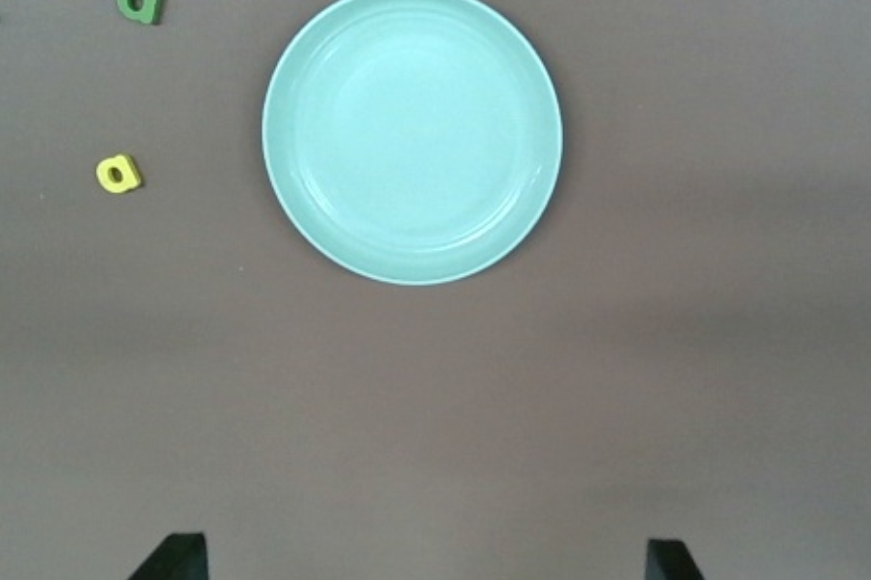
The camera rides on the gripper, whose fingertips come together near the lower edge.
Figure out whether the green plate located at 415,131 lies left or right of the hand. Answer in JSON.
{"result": "left"}
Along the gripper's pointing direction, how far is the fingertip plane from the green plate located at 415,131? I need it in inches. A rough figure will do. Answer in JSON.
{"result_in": 14}
